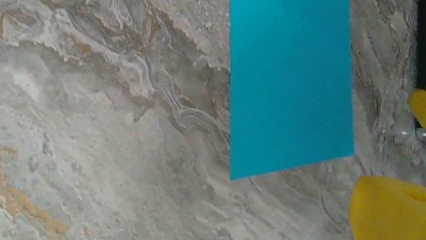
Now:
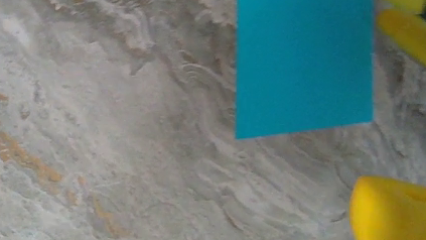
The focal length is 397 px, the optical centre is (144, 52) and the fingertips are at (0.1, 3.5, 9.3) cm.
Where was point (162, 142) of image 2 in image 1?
[163, 187]
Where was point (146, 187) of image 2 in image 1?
[148, 232]
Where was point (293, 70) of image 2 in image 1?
[282, 109]
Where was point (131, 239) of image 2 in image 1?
out of view
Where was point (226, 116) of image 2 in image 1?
[221, 158]
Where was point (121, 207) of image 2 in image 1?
out of view
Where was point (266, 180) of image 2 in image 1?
[259, 218]
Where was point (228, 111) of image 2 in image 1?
[223, 153]
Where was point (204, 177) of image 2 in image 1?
[202, 220]
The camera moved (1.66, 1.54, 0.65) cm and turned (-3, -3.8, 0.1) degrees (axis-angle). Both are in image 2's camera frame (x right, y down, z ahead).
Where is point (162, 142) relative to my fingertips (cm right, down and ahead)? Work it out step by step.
In image 1: (163, 187)
Lens distortion: small
Without the rotation = (163, 187) rotated by (3, 3.8, -0.1) degrees = (189, 165)
Parallax in x = 189 - 162 = 27 px
Pixels from centre = 189 - 144 = 45 px
Depth = (focal length × move right - pixels from centre × move ahead) / parallax = (397 × 1.66 - 45 × 0.65) / 27 = (659.02 - 29.25) / 27 = 629.77 / 27 = 23.3 cm
Right of the camera = (x - centre x) × depth / focal length = (162 - 144) × 23.3 / 397 = 1.1 cm
Down from the camera = (y - centre y) × depth / focal length = (142 - 52) × 23.3 / 397 = 5.3 cm
From the fingertips = (right, down, depth) - fingertips = (1.1, 5.3, 23.3) - (0.1, 3.5, 9.3) = (1.0, 1.8, 14.0) cm
Between the fingers? no
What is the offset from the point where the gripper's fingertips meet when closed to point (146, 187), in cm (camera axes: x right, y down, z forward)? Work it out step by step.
In image 1: (148, 232)
Lens distortion: small
Without the rotation = (148, 232) rotated by (3, 3.8, -0.1) degrees = (174, 208)
Parallax in x = 174 - 146 = 28 px
Pixels from centre = 174 - 144 = 30 px
Depth = (focal length × move right - pixels from centre × move ahead) / parallax = (397 × 1.66 - 30 × 0.65) / 28 = (659.02 - 19.5) / 28 = 639.52 / 28 = 22.8 cm
Right of the camera = (x - centre x) × depth / focal length = (146 - 144) × 22.8 / 397 = 0.1 cm
Down from the camera = (y - centre y) × depth / focal length = (187 - 52) × 22.8 / 397 = 7.8 cm
From the fingertips = (right, down, depth) - fingertips = (0.1, 7.8, 22.8) - (0.1, 3.5, 9.3) = (0.0, 4.3, 13.5) cm
Between the fingers? no
